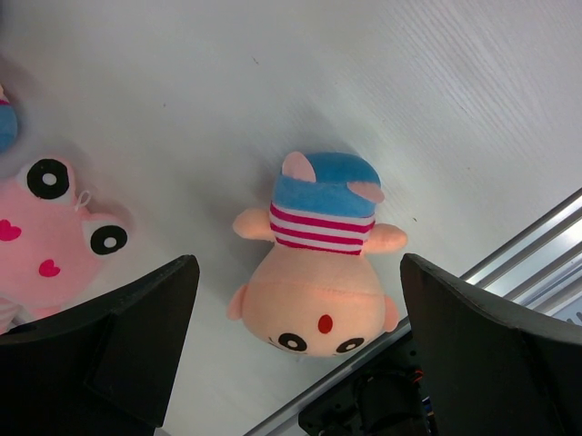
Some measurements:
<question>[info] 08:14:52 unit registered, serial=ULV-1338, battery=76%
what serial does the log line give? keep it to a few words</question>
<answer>ULV-1338</answer>
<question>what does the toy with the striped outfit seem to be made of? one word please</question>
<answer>fabric</answer>
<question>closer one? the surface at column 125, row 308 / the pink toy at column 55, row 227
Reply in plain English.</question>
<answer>Looking at the surface at column 125, row 308 and the pink toy at column 55, row 227, what sits nearer the lens is the surface at column 125, row 308.</answer>
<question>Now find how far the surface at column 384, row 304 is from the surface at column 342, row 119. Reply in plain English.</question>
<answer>The distance from the surface at column 342, row 119 to the surface at column 384, row 304 is 0.155 m.</answer>
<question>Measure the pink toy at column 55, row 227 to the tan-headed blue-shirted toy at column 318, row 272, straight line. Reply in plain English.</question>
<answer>Going straight from the pink toy at column 55, row 227 to the tan-headed blue-shirted toy at column 318, row 272 covers 0.205 m.</answer>
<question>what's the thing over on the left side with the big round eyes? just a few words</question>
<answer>a pink plush toy</answer>
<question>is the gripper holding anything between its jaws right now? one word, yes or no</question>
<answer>no</answer>
